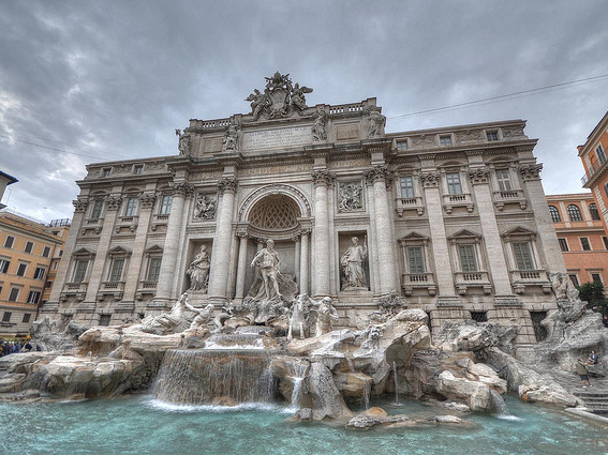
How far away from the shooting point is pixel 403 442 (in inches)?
236

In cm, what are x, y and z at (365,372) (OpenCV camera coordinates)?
(194, 460, 954)

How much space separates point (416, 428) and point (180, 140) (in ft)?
72.2

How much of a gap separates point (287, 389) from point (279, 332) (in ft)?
15.0

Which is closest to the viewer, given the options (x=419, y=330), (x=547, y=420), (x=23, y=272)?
(x=547, y=420)

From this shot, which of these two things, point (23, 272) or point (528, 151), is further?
point (23, 272)

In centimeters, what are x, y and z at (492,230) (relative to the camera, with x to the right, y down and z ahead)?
(1080, 17, 1717)

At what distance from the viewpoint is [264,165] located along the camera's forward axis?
20194mm

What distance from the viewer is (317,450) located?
5.59 meters

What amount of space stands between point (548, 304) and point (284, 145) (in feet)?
57.9

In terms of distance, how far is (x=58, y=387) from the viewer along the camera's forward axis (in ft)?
31.3

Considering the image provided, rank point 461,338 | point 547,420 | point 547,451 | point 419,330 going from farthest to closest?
point 461,338 → point 419,330 → point 547,420 → point 547,451

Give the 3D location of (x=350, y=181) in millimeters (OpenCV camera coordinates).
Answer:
(2954, -2976, 19239)

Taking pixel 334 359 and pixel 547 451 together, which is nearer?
pixel 547 451

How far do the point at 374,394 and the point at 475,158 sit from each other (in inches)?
616

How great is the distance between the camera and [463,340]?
1301cm

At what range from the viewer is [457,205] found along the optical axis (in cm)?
1819

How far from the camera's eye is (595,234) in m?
30.1

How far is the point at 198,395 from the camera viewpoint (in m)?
9.16

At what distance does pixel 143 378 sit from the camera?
35.8 ft

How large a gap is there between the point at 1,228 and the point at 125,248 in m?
17.6

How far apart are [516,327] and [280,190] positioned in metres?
14.8

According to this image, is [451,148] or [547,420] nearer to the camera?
[547,420]
